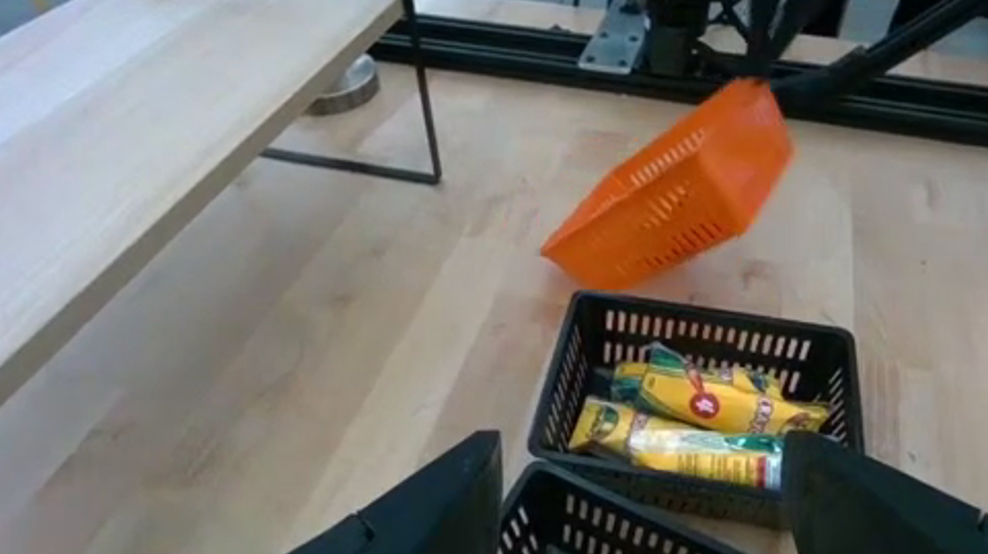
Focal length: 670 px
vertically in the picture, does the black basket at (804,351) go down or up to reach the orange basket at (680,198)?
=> Up.
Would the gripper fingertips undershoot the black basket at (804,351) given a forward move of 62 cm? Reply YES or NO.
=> NO.
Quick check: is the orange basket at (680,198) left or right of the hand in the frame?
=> Right.
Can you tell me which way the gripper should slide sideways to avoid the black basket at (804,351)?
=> Left.
